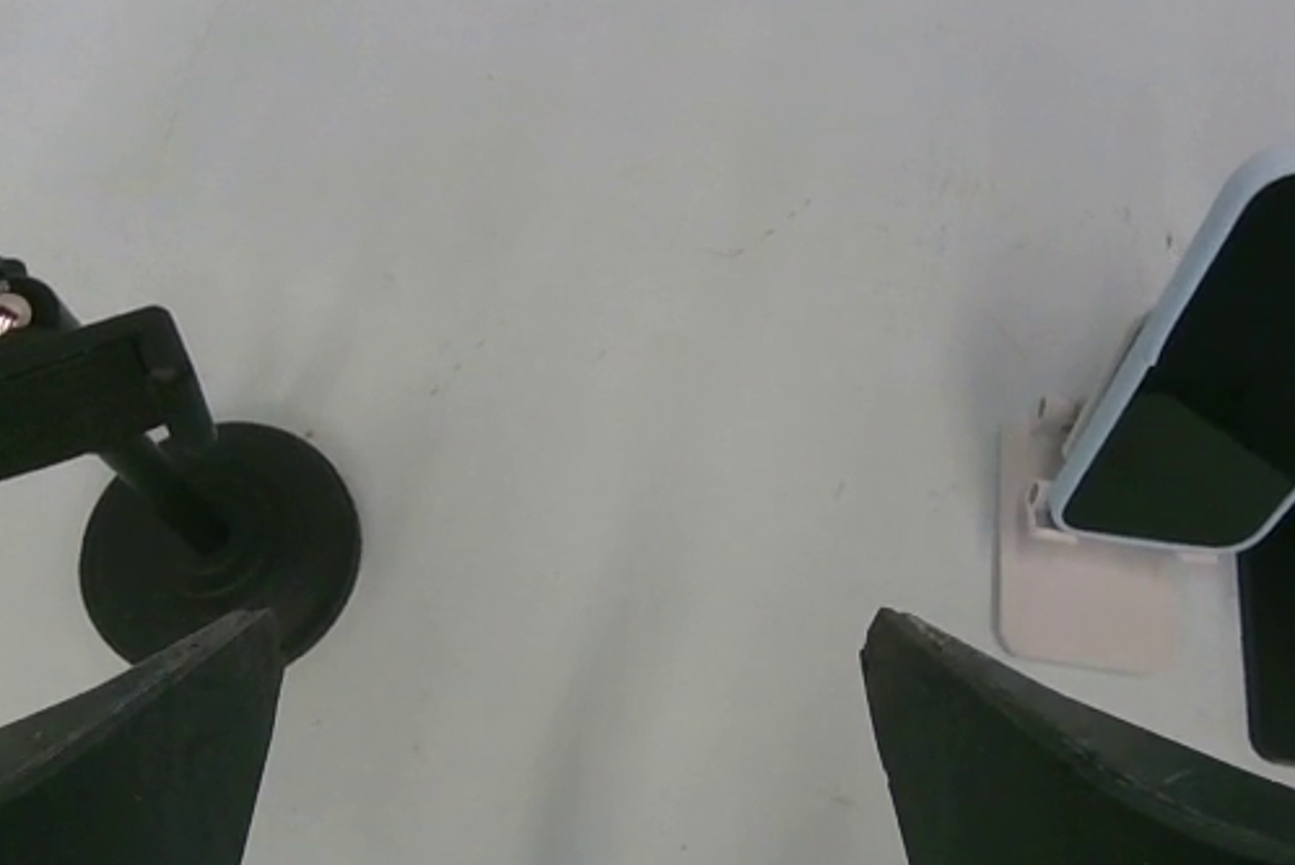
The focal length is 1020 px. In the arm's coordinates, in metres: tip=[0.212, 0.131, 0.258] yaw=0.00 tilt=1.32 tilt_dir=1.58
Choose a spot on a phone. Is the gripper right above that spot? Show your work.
Phone: at (1267, 349)
Where the gripper would land: (597, 847)
Gap right in the image: about 0.207 m
Gap up in the image: about 0.126 m
Image right, in the arm's axes = (cos(yaw), sin(yaw)) = (cos(0.00), sin(0.00)) = (1.000, 0.000)
Image up, in the arm's axes = (-sin(yaw), cos(yaw)) = (0.000, 1.000)
Move = gap right * image right + gap up * image up = 0.207 * (1.000, 0.000) + 0.126 * (0.000, 1.000) = (0.207, 0.126) m
Goal = tip + move = (0.212, 0.131) + (0.207, 0.126) = (0.419, 0.257) m
Distance to move = sqrt(0.207^2 + 0.126^2) = 0.242 m
Lined up (within 0.02 m)? 0.242 >= 0.02, so no
